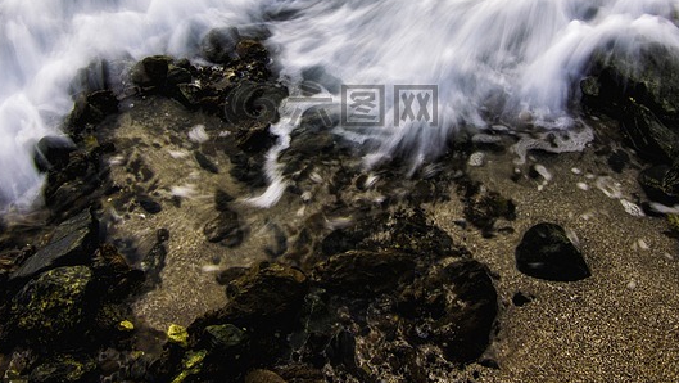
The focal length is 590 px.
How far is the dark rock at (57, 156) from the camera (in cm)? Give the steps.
Endpoints: (34, 149), (76, 149)
Real span ≈ 24.5 cm
Apparent span = 76 − 34 = 42 px
Depth = focal length × real span ÷ apparent span = 590 × 24.5 ÷ 42 = 344.2 cm
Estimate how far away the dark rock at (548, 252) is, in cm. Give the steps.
Endpoints: (514, 257), (584, 257)
Real span ≈ 33.5 cm
Apparent span = 584 − 514 = 70 px
Depth = focal length × real span ÷ apparent span = 590 × 33.5 ÷ 70 = 282.4 cm
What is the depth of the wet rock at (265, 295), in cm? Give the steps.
Endpoints: (226, 291), (308, 291)
Real span ≈ 36.3 cm
Apparent span = 308 − 226 = 82 px
Depth = focal length × real span ÷ apparent span = 590 × 36.3 ÷ 82 = 261.2 cm
